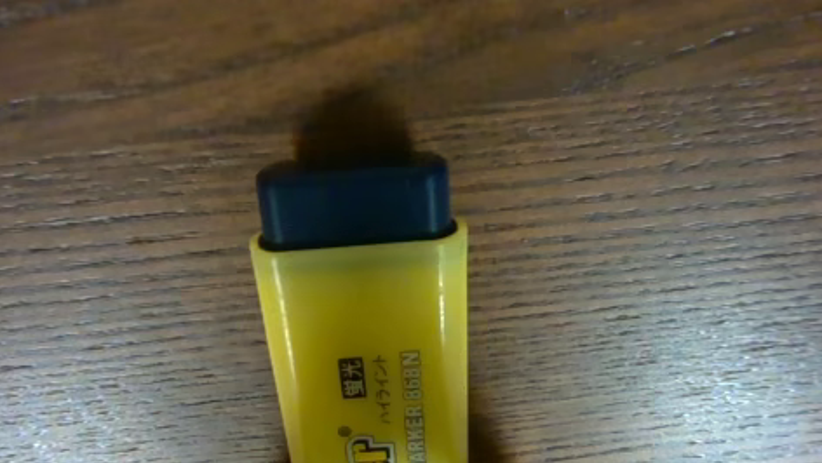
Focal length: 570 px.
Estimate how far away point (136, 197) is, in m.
0.073
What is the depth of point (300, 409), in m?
0.072
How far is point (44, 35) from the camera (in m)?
0.065
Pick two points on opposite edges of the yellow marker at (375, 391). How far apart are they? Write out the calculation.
Actual size ≈ 2.4 cm
Edge pixels: (279, 392), (465, 391)
Size in the image = sqrt((465 - 279)^2 + (392 - 391)^2) = 186 px
